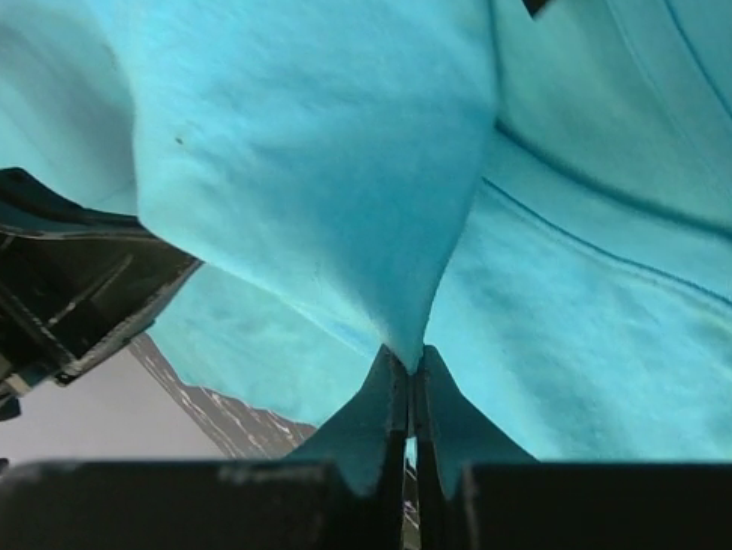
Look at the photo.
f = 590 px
Check whether point 375,412 lies at a greater depth than point 705,190. Reply YES or NO. Answer: NO
Is point 517,507 in excess of 2 centimeters from the lens? Reply YES or NO. Answer: YES
Along the viewing direction, how far away is point 586,67? Answer: Approx. 12.0 centimeters
How far away does point 506,356 sit from the point where this was shot? Answer: Approx. 20.7 centimeters
